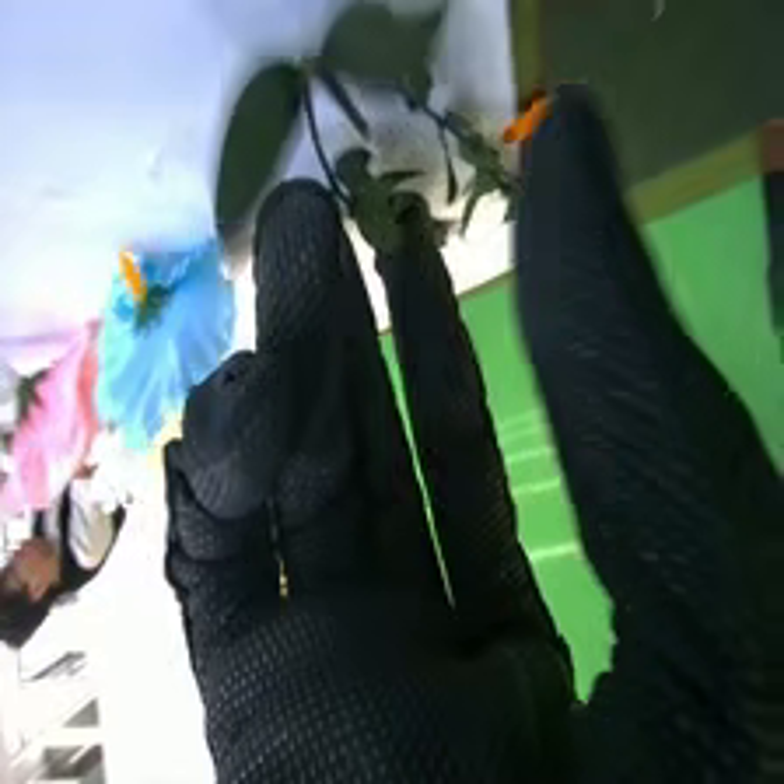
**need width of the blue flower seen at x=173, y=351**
3.8 cm

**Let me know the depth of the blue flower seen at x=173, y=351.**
11.2 cm

